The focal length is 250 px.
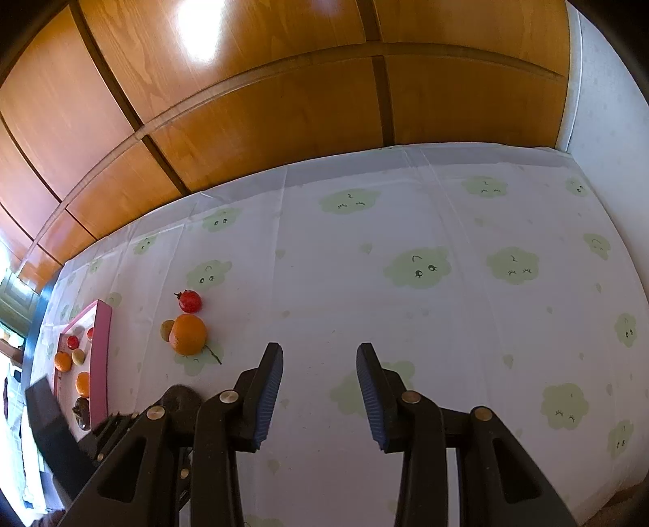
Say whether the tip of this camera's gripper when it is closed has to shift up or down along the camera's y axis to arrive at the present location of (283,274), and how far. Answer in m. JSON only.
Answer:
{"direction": "up", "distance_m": 0.045}

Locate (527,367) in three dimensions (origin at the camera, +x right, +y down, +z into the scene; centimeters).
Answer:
(17.2, 7.0, 14.5)

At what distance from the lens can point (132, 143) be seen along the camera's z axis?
11.59 inches

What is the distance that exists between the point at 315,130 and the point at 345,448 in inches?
15.42

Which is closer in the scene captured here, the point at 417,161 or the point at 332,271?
the point at 332,271

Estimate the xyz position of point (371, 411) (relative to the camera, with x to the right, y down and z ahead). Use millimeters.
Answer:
(19, 46, 80)

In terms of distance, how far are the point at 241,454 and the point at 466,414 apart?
0.592ft

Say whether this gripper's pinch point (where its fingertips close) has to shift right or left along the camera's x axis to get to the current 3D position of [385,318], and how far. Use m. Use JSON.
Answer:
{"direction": "right", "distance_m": 0.053}

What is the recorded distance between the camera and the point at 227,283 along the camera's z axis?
0.855 ft

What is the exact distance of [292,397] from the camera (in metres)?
0.185

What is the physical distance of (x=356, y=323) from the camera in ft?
0.673

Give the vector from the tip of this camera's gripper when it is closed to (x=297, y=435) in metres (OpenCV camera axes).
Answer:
(-0.018, 0.081, 0.038)

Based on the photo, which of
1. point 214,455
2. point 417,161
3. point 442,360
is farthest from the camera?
point 417,161

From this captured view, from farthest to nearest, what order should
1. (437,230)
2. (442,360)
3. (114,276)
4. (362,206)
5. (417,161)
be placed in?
(114,276)
(417,161)
(362,206)
(437,230)
(442,360)

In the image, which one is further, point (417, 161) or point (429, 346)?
point (417, 161)

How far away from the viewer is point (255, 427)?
0.062 m

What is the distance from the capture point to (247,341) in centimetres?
22.0

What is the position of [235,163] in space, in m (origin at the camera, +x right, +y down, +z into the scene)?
(-0.142, -0.202, 0.367)

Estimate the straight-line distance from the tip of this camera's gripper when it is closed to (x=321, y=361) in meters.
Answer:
0.071

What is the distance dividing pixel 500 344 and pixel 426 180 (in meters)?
0.211

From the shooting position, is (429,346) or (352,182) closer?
(429,346)

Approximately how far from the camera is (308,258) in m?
0.251

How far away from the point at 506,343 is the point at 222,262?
305 mm

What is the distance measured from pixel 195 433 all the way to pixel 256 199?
1.031ft

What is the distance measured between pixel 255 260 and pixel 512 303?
0.264 metres

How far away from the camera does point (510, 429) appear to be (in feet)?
0.411

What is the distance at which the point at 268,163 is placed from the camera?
1.220 ft
